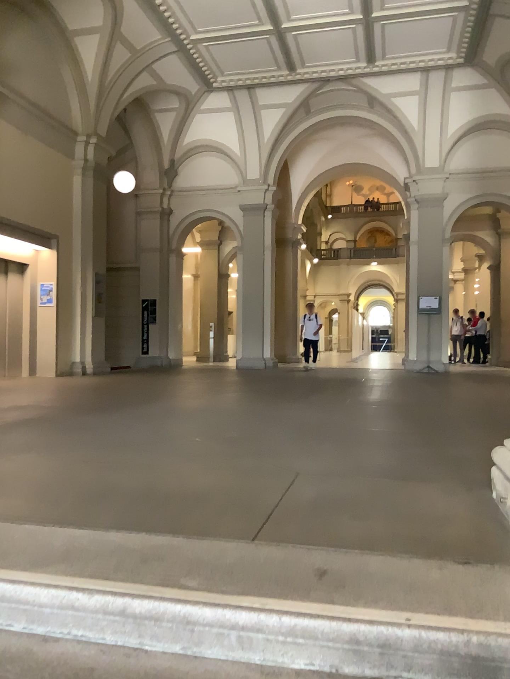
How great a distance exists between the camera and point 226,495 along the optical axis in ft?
7.73

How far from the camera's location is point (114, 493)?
93.8 inches

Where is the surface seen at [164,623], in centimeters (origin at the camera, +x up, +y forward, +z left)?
(-75, 147, 23)

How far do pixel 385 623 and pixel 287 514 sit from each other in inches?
32.0

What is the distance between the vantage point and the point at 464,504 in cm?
226

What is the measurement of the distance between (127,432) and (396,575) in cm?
276

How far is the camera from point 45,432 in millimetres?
4012

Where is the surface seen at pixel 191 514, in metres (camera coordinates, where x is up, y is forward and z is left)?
(-0.67, 2.10, 0.23)

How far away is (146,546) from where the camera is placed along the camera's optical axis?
178 cm

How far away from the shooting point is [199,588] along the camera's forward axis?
1484mm

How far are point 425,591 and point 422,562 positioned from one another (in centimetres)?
18

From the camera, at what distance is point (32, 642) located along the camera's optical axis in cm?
148

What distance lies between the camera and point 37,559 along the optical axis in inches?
65.1

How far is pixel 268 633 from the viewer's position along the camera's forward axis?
4.58ft

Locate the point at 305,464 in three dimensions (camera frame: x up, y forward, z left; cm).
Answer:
(-70, 299, -27)

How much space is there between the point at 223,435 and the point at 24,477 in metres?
1.53

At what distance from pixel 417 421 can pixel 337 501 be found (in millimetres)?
2337
